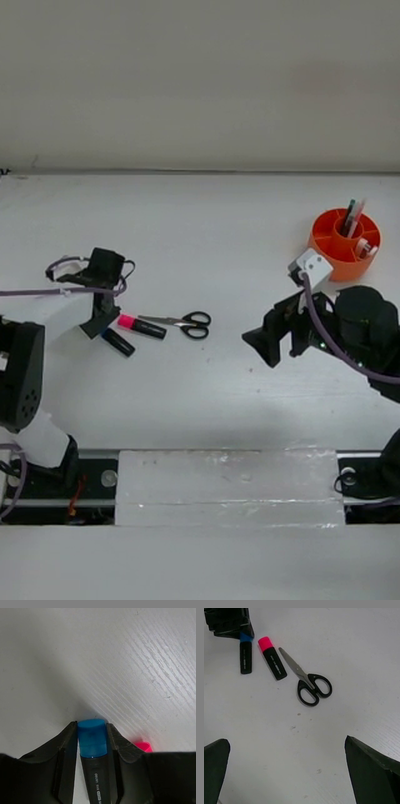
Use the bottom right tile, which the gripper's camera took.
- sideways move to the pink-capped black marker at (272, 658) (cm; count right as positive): -3.7
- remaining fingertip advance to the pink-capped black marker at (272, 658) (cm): 28.3
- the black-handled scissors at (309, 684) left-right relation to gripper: right
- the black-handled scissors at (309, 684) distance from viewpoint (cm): 40.7
